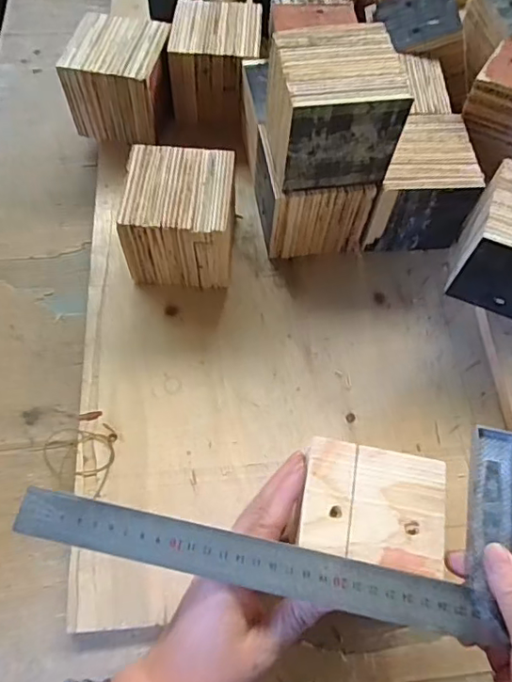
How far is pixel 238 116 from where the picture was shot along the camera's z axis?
591 mm

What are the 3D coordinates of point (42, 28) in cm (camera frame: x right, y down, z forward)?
(-28.9, -42.3, 70.7)

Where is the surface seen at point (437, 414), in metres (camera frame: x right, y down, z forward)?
(0.155, 0.062, 0.465)

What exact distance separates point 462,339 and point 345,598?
0.884 ft

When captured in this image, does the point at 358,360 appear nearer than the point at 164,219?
No

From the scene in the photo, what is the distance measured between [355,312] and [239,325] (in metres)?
0.110

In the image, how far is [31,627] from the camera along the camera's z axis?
400mm

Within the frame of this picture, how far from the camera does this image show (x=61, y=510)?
0.337 metres

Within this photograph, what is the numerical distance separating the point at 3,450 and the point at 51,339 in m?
0.108

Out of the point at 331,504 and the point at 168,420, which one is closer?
the point at 331,504

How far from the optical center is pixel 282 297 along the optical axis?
0.513 meters

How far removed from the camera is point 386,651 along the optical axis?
0.399m

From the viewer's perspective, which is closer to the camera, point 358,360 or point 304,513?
point 304,513

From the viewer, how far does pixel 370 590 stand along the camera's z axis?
0.322 metres

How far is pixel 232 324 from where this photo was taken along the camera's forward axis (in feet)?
1.632

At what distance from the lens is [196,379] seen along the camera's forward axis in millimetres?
475

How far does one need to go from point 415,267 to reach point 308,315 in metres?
0.121

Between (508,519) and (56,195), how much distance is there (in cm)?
52.2

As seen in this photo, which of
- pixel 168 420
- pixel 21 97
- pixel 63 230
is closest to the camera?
pixel 168 420

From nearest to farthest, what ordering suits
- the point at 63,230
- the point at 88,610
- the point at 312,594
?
the point at 312,594 < the point at 88,610 < the point at 63,230

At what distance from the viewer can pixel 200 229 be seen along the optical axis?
436 mm

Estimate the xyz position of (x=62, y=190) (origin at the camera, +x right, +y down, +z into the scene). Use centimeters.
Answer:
(-21.3, -16.7, 58.4)

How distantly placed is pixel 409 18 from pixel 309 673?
2.028 ft
